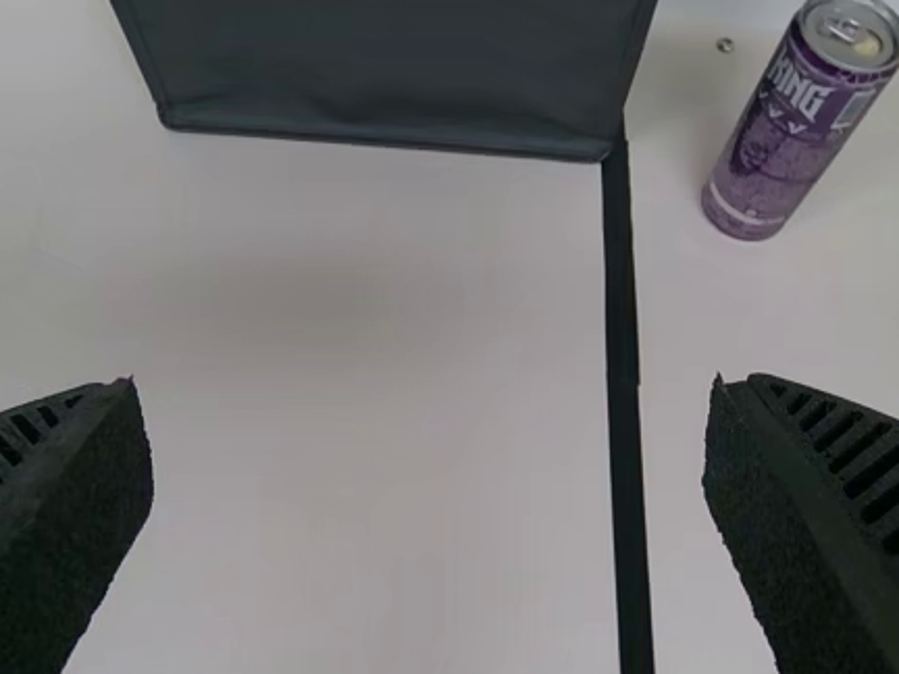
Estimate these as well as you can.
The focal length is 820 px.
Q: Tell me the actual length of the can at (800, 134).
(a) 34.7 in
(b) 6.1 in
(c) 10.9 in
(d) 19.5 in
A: b
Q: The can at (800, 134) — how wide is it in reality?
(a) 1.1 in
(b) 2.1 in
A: b
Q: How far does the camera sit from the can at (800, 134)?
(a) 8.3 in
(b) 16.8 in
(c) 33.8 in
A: b
